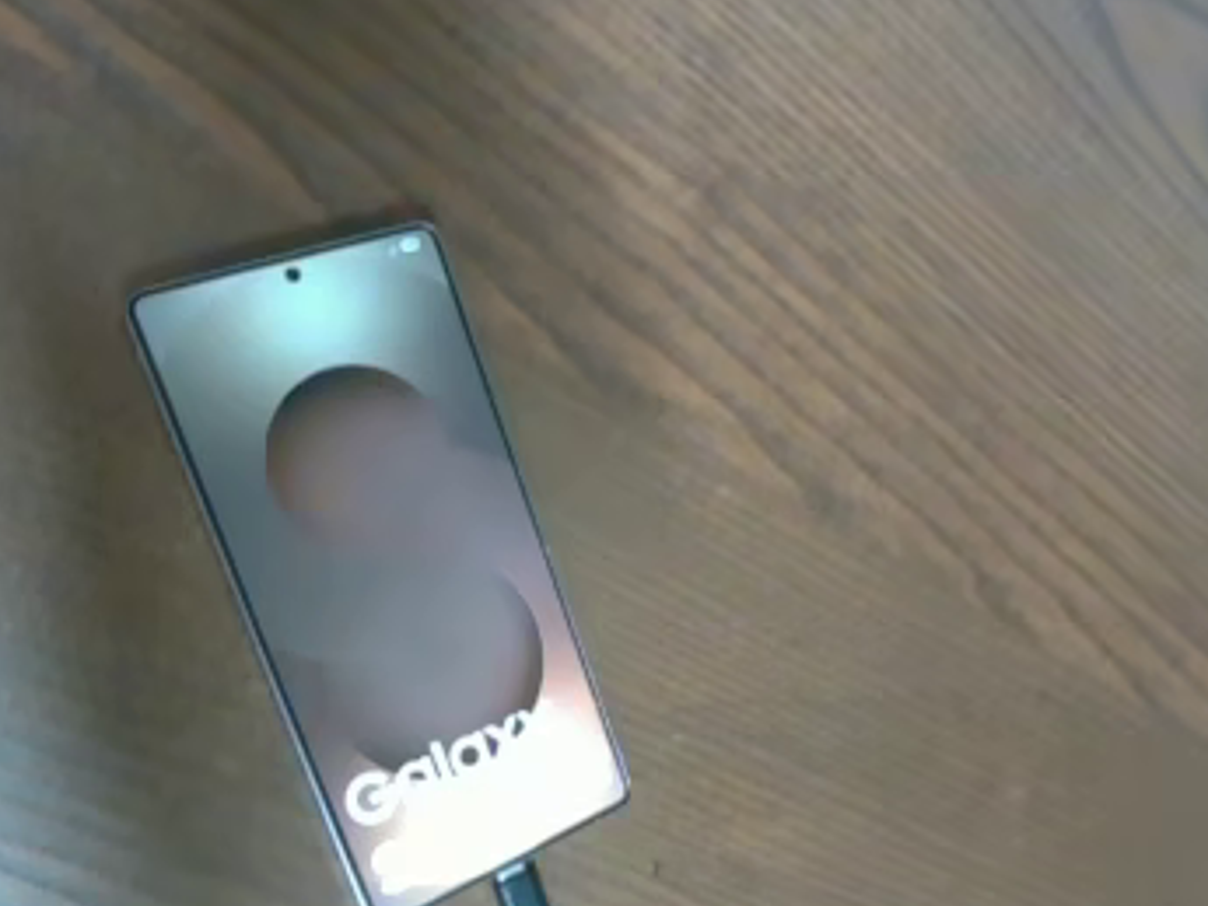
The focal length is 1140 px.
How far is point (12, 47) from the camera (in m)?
0.245
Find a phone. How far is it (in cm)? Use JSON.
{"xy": [313, 358], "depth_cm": 27.0}
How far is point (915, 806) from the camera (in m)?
0.380
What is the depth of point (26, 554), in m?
0.246
